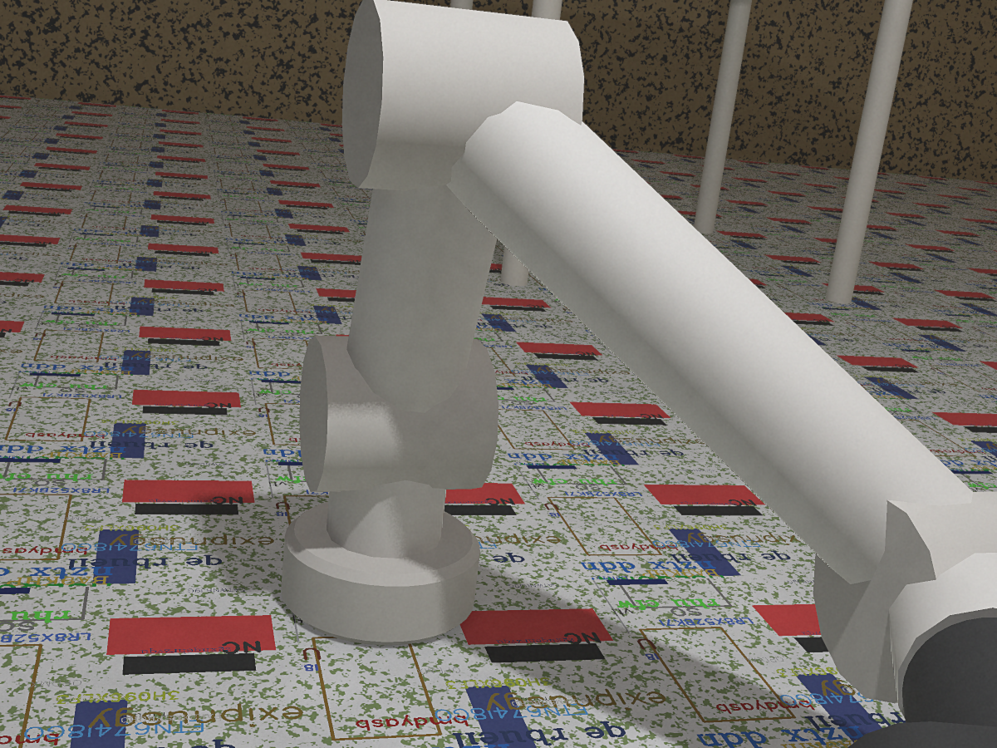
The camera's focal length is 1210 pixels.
How much is the distance from the surface at (689, 410) to the surface at (627, 258) (centimeters)?
Looks like 5.7 cm.
What's the distance from my viewpoint to the surface at (945, 719) (centimeters)?
30.7 cm.
The surface at (760, 177) or the surface at (900, 332), which one's closer?
It looks like the surface at (900, 332) is nearer.
Please report the distance between the lens and the surface at (627, 258). Use centimeters.
I'd estimate 41.8 cm.
Ranking the surface at (689, 410) and the surface at (430, 558) by distance from the camera, which comes out farther?
Farther: the surface at (430, 558)
Length of the straight line joining the surface at (900, 332) and the surface at (760, 177) (centimeters)?
Close to 124.7 cm.
I need to know if the surface at (464, 186) is closer than 30 cm to the camera. (yes/no)
No
